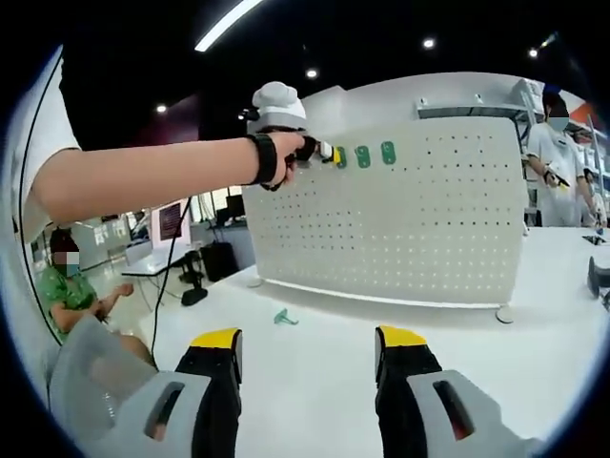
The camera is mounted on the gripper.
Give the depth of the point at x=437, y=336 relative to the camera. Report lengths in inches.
Roughly 10.5 in

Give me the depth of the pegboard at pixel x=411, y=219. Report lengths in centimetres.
Roughly 34.5 cm

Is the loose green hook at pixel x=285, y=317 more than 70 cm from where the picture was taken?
Nope

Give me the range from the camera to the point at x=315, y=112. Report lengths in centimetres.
Roughly 261.7 cm

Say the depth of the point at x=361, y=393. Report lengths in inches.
Roughly 8.0 in

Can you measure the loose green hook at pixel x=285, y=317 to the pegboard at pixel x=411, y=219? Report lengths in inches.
Roughly 13.1 in

